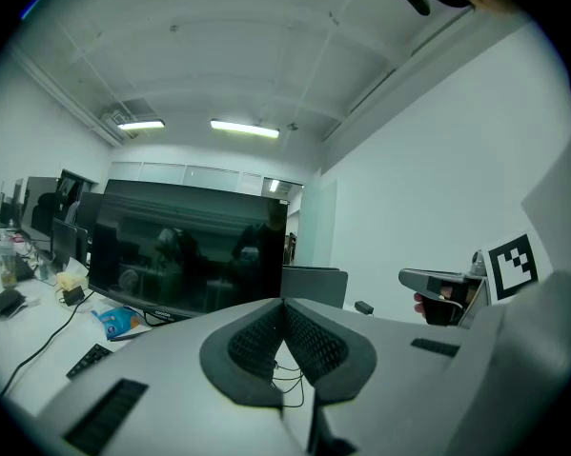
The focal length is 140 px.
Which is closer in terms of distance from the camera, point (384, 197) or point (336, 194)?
point (384, 197)

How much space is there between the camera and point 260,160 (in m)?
3.379

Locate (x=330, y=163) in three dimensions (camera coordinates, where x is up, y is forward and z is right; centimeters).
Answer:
(165.5, 341.2, 114.2)

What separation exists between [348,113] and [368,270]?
3268mm

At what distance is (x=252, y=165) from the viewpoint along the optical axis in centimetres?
332.4

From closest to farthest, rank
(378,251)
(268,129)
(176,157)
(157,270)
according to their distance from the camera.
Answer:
(157,270) → (378,251) → (268,129) → (176,157)

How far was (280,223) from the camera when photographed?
1.391 feet

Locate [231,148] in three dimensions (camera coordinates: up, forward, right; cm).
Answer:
(202.3, 322.5, -135.9)

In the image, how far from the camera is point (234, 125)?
2313 mm

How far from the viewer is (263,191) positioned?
3404 mm

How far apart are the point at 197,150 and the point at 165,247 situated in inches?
150.78

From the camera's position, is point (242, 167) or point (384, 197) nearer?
point (384, 197)

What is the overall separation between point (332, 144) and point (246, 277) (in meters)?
4.081

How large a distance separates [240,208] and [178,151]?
13.328 ft

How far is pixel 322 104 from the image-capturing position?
8.208ft

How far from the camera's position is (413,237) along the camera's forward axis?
1.075 metres

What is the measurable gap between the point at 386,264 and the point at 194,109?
199.41 inches

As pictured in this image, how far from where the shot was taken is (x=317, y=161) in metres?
3.712

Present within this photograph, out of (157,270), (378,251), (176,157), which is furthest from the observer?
(176,157)

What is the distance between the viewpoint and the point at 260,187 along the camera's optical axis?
3.332 meters

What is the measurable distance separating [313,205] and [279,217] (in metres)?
2.629

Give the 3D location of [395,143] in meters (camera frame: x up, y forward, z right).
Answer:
(0.993, 1.306, 1.280)

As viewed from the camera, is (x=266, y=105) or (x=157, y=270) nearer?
(x=157, y=270)
